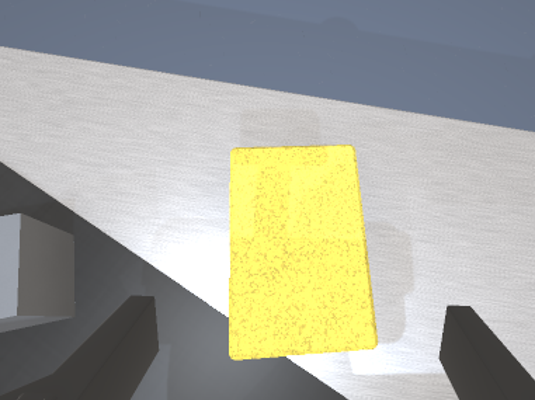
How far to the side of the end effector does the spot at (183, 166) lie in meters?
left by 0.076 m

does the sponge at (298, 253) fall within 0.11 m of gripper tips
True or false?
true

How much reach is still needed along the approach axis to get level with the block at (9, 275) in meters?
0.048 m

by how far is the spot at (35, 157) above or below the gripper axis in the wrist cam image
Report lengths in meters.
up by 0.029 m

